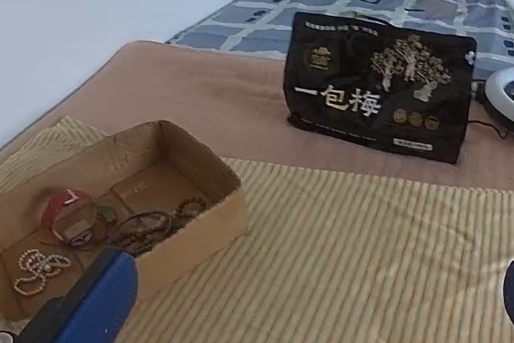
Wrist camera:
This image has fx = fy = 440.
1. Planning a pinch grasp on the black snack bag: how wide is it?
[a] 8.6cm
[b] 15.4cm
b
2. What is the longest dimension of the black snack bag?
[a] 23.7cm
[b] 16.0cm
a
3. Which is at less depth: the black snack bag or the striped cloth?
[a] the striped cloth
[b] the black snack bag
a
